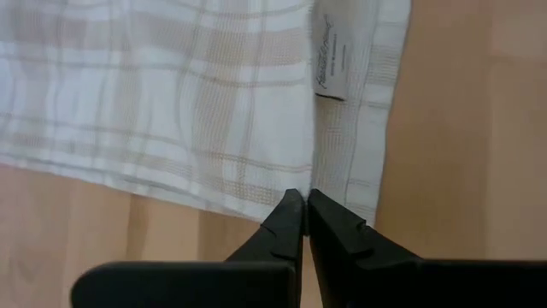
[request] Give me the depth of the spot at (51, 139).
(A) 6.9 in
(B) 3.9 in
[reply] (A) 6.9 in
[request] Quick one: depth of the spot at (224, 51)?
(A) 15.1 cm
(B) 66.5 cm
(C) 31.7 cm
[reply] (A) 15.1 cm
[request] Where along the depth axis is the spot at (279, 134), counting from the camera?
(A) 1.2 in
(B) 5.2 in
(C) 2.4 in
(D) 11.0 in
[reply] (B) 5.2 in
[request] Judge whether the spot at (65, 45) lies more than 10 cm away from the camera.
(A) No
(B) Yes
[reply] (B) Yes
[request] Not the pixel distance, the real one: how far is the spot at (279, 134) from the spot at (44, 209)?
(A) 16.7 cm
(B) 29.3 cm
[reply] (A) 16.7 cm
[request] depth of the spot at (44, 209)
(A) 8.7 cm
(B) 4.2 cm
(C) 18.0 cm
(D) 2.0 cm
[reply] (C) 18.0 cm
